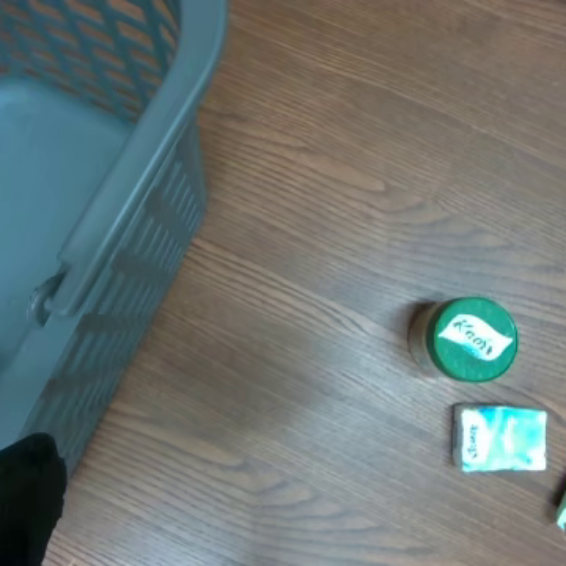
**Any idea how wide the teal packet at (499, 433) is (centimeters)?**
Just about 5.4 centimeters.

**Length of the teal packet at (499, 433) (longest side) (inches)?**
Looks like 3.0 inches.

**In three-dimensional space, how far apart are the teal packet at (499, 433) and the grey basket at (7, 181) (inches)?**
I get 18.9 inches.

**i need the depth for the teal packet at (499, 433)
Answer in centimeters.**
43.5 centimeters or so.

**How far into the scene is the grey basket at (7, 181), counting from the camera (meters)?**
It's about 0.445 meters away.

